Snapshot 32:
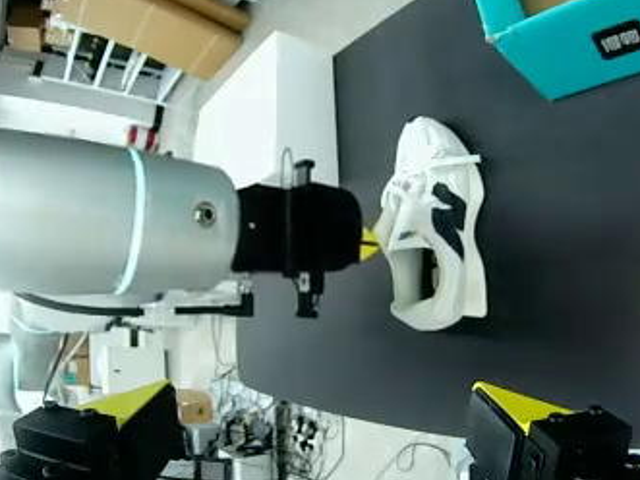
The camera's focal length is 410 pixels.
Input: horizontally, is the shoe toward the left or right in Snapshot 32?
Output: right
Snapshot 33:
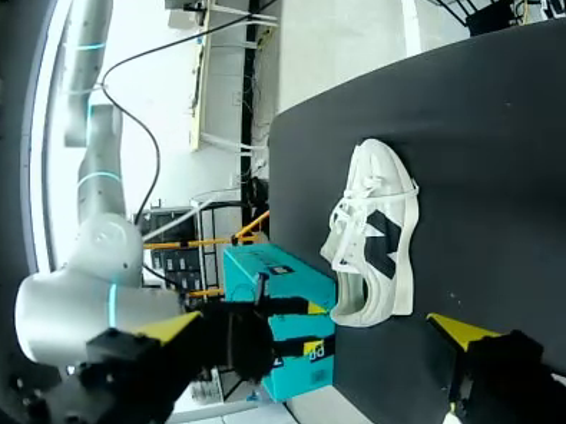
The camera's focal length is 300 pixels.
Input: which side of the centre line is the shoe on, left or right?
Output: right
